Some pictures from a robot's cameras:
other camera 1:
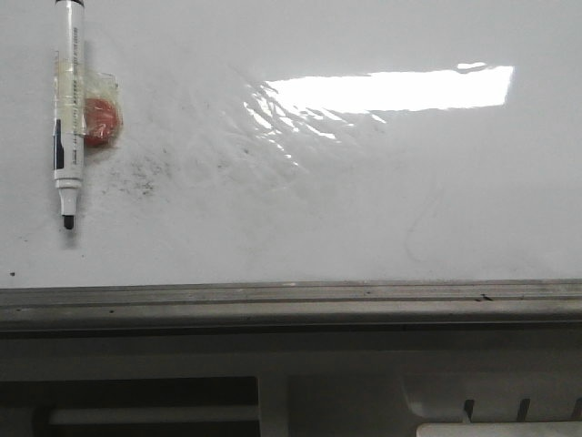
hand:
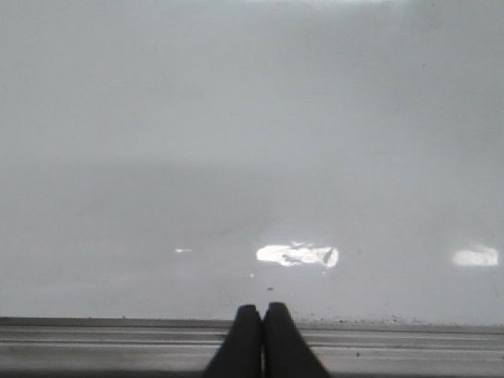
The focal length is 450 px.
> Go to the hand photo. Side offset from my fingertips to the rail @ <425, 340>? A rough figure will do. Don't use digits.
Right six centimetres
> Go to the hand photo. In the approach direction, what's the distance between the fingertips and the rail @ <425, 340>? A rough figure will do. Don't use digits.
Four centimetres
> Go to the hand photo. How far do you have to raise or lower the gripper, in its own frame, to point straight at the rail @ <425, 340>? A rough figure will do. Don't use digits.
Down three centimetres
